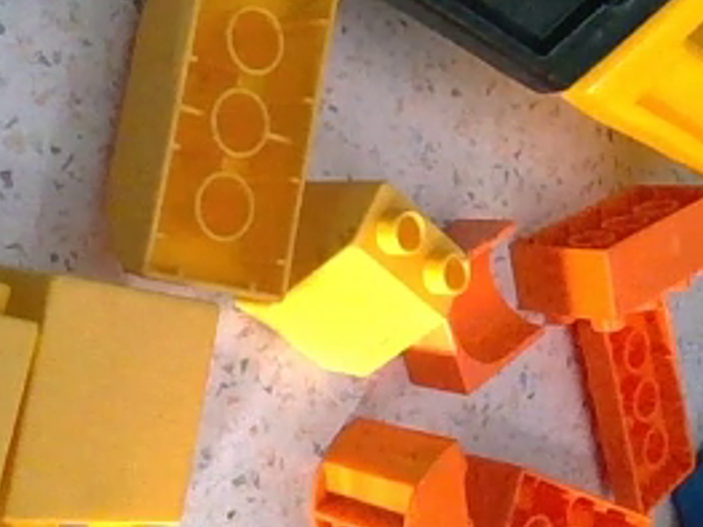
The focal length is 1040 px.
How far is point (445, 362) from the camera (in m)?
0.246
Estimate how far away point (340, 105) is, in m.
0.239
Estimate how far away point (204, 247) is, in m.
0.191
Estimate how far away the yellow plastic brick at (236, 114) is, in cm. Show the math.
Physical span ≈ 3.6 cm
Edges: (126, 95), (313, 128)
Span in pixels = √((313 − 126)² + (128 − 95)²) = 190 px
Distance from the camera = focal length × physical span ÷ span in pixels = 1040 × 3.6 ÷ 190 = 19.7 cm
